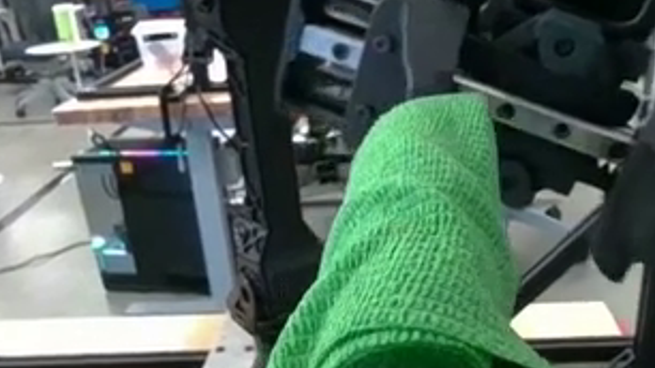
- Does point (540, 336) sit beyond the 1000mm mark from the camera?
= No.
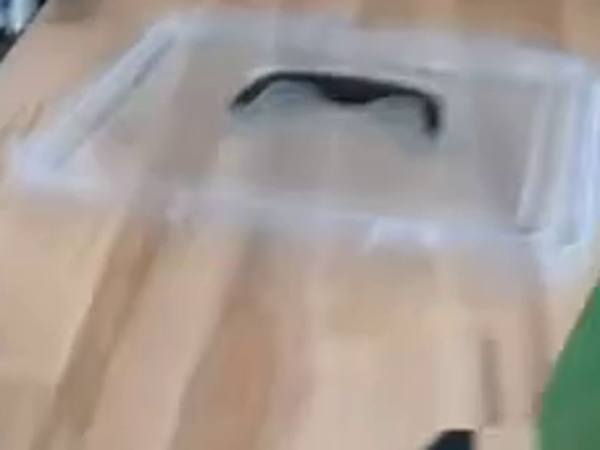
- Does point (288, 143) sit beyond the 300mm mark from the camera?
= Yes.
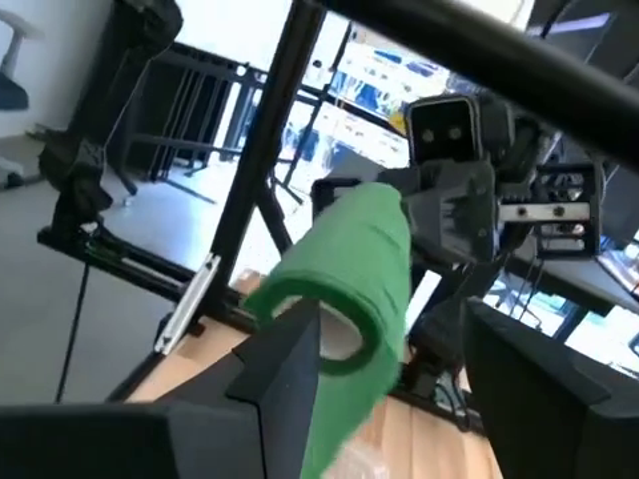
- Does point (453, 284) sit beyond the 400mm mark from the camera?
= Yes.
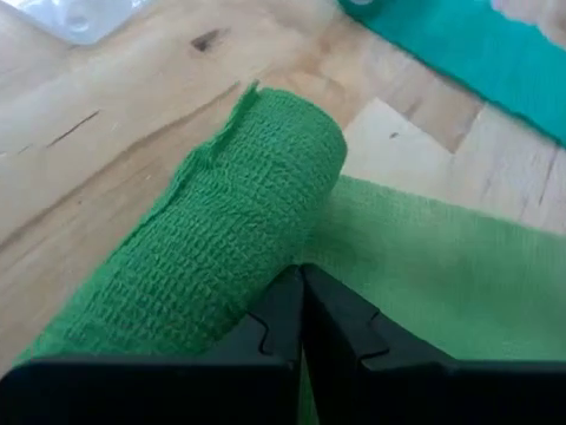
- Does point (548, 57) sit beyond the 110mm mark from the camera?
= Yes.
